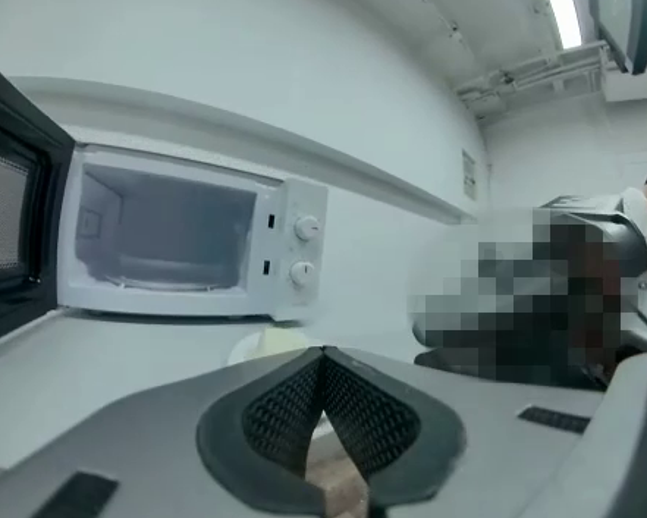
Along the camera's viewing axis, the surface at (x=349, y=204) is 140 centimetres out.
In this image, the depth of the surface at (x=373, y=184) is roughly 150 centimetres.
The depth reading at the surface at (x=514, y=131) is 217 centimetres.
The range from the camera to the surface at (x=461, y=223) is 232 centimetres.
